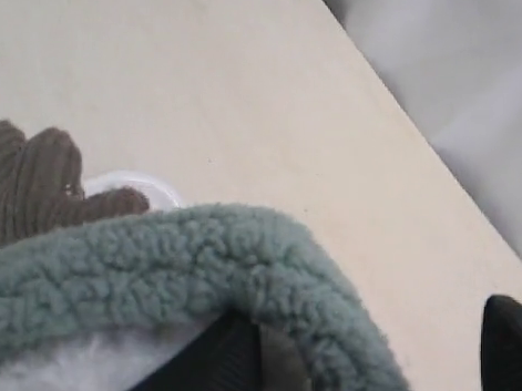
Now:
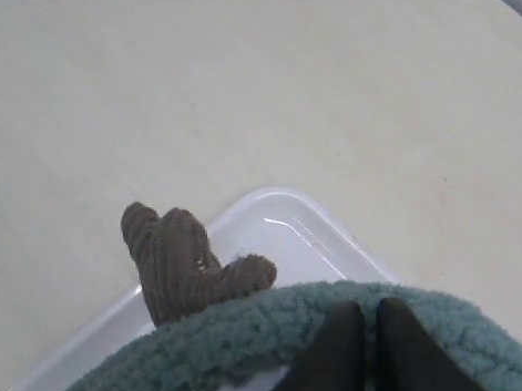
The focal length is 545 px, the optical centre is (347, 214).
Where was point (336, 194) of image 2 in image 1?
[202, 195]
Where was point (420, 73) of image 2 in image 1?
[300, 112]
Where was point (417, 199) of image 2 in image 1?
hidden
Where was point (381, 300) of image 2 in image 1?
on the gripper
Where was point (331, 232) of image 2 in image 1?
hidden
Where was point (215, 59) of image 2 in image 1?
[105, 39]
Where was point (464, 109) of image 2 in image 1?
[332, 153]
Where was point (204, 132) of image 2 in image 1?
[77, 102]
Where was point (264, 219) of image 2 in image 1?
hidden
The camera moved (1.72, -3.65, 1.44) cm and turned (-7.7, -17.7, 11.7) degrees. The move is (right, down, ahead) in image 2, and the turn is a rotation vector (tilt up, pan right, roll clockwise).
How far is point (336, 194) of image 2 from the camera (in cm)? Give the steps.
Match in image 1: (202, 195)
Lens distortion: small
Corrected for the turn = (202, 195) rotated by (7.7, 17.7, -11.7) degrees = (364, 135)
Disparity in y = 135 - 194 = -59 px
Pixels from centre = 135 - 214 = -79 px
Depth = (focal length × move down - pixels from centre × move ahead) / disparity = (545 × (-3.65) - (-79) × 1.44) / (-59) = (-1989.25 - (-113.76)) / (-59) = -1875.49 / (-59) = 31.8 cm
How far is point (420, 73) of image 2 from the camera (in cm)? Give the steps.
Match in image 1: (300, 112)
Lens distortion: small
Corrected for the turn = (300, 112) rotated by (7.7, 17.7, -11.7) degrees = (442, 26)
Disparity in y = 26 - 73 = -47 px
Pixels from centre = 26 - 214 = -188 px
Depth = (focal length × move down - pixels from centre × move ahead) / disparity = (545 × (-3.65) - (-188) × 1.44) / (-47) = (-1989.25 - (-270.72)) / (-47) = -1718.53 / (-47) = 36.6 cm
